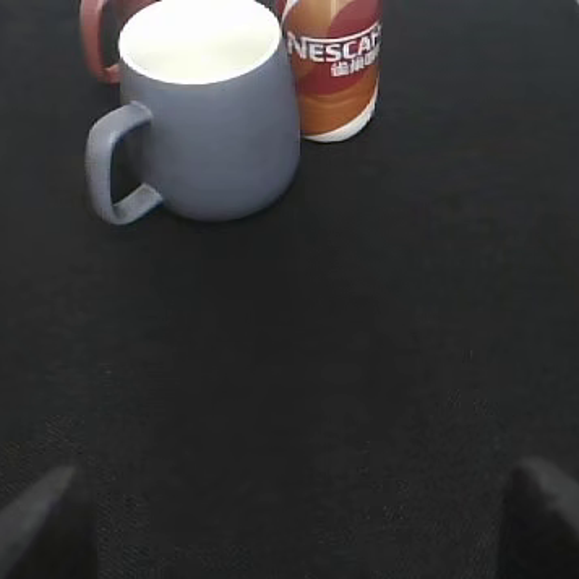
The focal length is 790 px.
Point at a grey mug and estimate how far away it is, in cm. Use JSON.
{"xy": [205, 114], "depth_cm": 32.0}
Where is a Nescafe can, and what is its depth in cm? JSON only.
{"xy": [333, 67], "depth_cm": 36.4}
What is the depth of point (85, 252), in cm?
35.2
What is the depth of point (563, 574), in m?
0.09
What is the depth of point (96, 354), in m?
0.32
